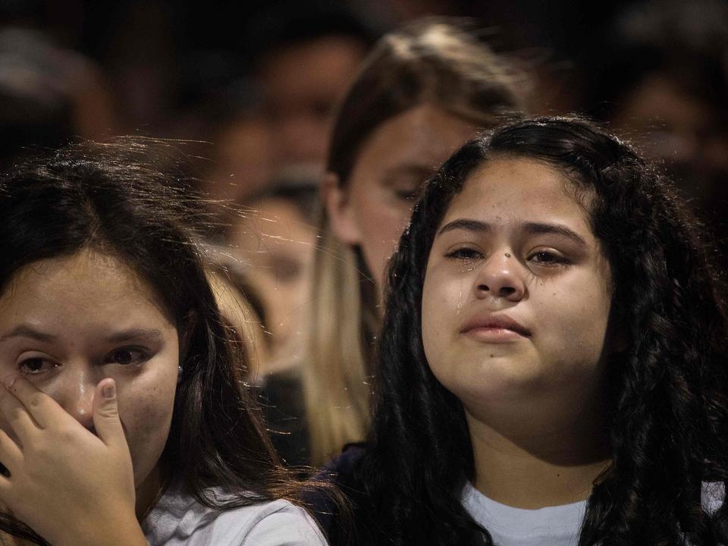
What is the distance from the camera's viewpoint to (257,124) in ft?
28.6

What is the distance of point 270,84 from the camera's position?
8104 millimetres

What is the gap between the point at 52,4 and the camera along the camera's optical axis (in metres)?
9.37

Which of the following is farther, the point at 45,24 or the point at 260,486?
the point at 45,24

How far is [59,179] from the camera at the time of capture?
11.9 ft

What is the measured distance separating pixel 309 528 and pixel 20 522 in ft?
1.43

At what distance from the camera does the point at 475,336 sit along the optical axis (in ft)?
11.3

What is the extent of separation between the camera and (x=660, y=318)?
11.8ft

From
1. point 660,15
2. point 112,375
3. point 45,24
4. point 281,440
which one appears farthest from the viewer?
point 45,24

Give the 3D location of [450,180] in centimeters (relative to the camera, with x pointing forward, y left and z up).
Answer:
(384, -14, 15)

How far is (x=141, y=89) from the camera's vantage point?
9881 mm

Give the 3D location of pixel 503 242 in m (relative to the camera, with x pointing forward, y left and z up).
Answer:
(3.52, -0.21, 0.05)

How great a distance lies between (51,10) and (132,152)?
562 centimetres

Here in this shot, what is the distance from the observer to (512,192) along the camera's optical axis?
358 centimetres

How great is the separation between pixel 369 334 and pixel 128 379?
60.9 inches

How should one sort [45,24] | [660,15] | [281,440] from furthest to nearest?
[45,24] → [660,15] → [281,440]

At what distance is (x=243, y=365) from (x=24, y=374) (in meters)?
0.63

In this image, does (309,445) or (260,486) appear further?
(309,445)

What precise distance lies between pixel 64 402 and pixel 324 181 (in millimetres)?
1867

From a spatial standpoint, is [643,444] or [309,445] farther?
[309,445]

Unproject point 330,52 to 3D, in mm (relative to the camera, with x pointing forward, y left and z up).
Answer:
(7734, 111, 727)

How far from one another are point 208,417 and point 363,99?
1542 millimetres

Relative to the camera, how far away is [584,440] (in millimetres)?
3670
